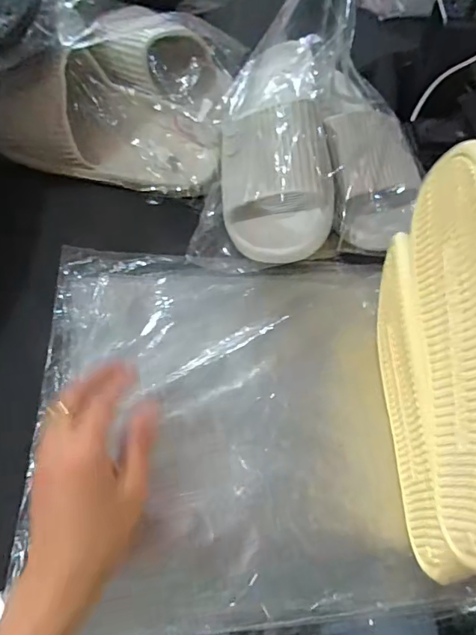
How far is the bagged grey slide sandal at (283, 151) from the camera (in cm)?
48.2
